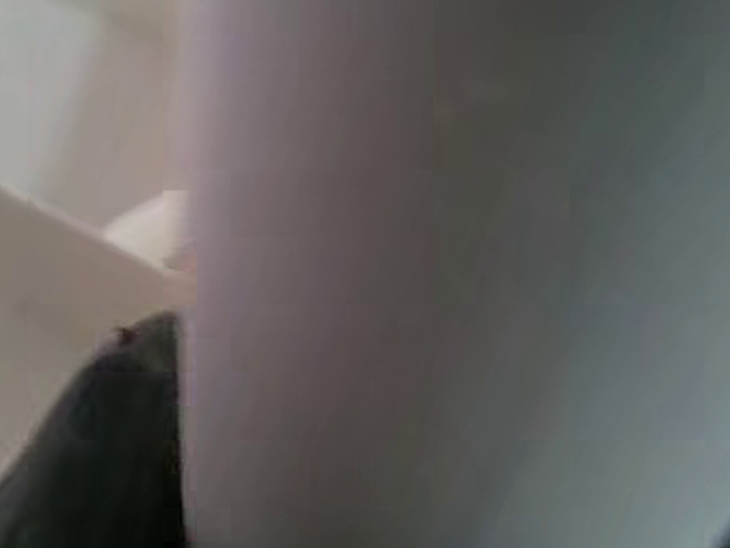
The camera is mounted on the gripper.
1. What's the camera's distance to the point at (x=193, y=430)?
0.059 m
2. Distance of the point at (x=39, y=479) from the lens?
0.059 m
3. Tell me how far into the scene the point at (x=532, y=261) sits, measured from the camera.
0.055 m
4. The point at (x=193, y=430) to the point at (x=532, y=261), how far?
0.026 m
